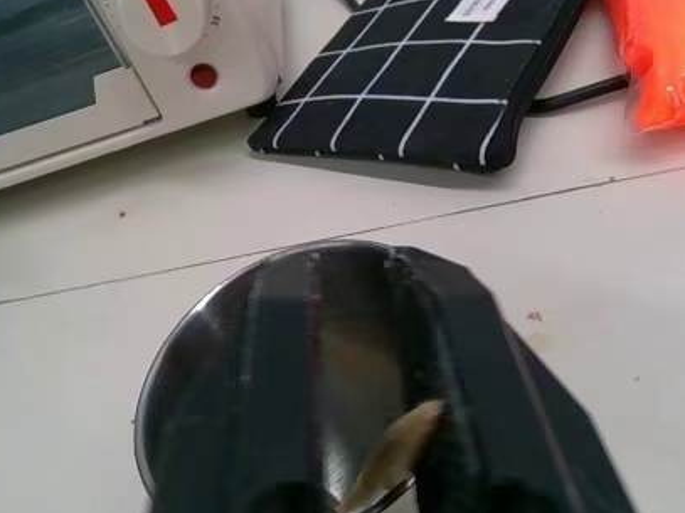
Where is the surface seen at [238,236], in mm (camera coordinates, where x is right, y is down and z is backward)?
(-50, -10, -318)

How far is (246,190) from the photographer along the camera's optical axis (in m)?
0.34

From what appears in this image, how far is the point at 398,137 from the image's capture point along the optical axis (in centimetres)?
28.1

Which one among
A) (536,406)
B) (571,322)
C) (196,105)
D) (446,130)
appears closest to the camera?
(536,406)

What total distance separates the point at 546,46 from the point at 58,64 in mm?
232

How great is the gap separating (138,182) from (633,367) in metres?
0.28

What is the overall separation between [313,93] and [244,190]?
0.201 ft

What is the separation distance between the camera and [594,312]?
0.711 ft

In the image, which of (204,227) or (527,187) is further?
(204,227)

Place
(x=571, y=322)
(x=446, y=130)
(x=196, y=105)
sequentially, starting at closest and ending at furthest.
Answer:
(x=571, y=322)
(x=446, y=130)
(x=196, y=105)

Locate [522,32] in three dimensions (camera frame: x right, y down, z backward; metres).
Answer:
(0.081, -0.102, -0.299)

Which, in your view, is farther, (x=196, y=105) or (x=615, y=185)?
(x=196, y=105)

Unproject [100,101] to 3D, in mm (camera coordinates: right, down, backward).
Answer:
(-123, -79, -329)

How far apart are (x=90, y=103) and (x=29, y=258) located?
0.09 metres

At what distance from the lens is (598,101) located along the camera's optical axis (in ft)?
0.96

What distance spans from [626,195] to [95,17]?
0.25 meters

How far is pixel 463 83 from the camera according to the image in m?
0.29

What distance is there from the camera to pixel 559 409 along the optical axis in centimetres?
6.7

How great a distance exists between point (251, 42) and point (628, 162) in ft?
0.56

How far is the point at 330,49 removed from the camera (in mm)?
363

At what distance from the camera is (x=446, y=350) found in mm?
70

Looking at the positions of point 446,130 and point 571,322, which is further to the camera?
point 446,130

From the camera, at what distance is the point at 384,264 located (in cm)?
10.9
